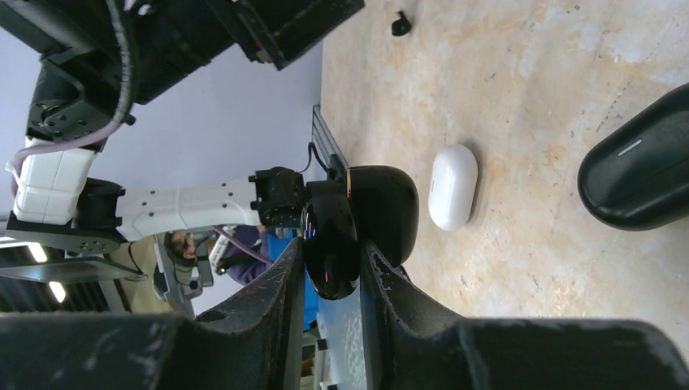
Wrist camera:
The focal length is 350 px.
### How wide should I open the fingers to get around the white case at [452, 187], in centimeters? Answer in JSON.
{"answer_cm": 3.5}

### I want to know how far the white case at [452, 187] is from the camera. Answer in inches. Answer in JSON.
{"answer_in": 9.9}

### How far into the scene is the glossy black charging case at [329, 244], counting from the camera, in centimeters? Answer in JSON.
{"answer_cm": 12.3}

